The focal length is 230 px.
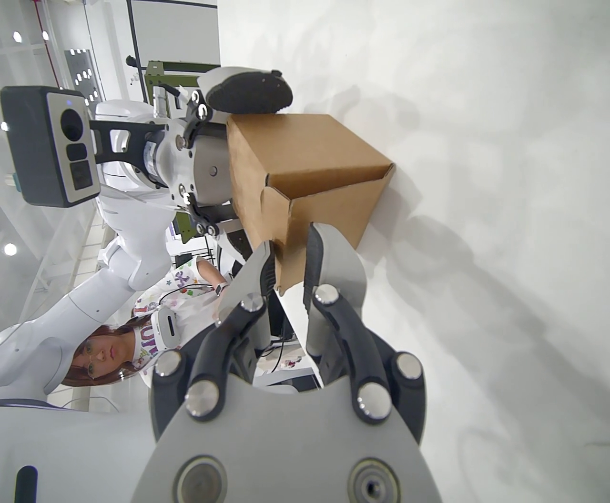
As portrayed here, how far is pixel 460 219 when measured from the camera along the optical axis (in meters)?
0.112

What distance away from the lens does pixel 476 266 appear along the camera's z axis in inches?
4.31

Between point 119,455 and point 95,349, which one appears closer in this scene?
point 119,455

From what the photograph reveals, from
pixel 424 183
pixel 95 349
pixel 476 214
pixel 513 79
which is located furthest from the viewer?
pixel 95 349

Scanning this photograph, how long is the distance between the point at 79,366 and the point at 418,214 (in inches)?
39.39

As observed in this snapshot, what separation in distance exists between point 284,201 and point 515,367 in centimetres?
13.6

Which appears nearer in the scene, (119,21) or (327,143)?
(327,143)

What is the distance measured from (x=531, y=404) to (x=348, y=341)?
0.108 m

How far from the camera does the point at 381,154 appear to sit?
0.149 metres

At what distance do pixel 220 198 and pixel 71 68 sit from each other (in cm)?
716.3

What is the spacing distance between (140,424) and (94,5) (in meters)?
6.740

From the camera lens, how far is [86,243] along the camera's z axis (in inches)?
192.21

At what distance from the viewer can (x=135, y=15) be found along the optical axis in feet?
3.273

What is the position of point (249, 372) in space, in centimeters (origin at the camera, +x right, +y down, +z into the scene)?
(-2.0, 5.0, 8.1)

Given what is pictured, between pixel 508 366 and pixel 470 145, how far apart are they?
4.29 inches

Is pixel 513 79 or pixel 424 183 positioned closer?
pixel 513 79

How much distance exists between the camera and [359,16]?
139 mm

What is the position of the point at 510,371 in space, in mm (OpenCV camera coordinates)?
(102, 67, 101)

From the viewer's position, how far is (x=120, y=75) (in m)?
4.496

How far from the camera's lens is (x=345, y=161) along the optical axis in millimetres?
124

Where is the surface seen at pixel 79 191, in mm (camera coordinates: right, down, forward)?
(-138, -27, 132)

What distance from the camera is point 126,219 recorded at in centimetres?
33.2

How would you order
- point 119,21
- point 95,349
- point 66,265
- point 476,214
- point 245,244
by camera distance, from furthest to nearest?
point 66,265 → point 119,21 → point 95,349 → point 245,244 → point 476,214
